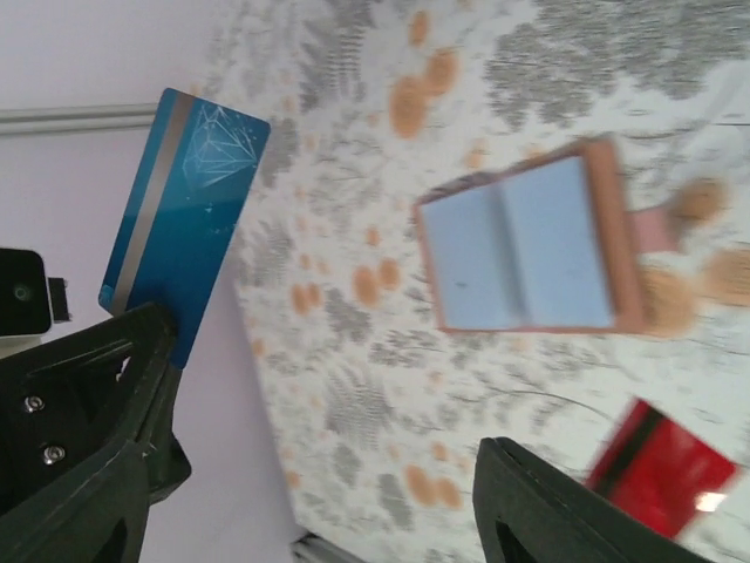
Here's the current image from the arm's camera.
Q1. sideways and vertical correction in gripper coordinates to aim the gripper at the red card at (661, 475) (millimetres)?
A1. Go 191 millimetres to the right and 142 millimetres down.

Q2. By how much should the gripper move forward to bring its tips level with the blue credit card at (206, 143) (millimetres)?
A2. 97 millimetres in the pointing direction.

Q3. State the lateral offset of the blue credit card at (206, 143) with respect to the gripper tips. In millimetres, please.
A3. It comes to 38 millimetres to the left.

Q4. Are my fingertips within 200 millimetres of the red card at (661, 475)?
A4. no

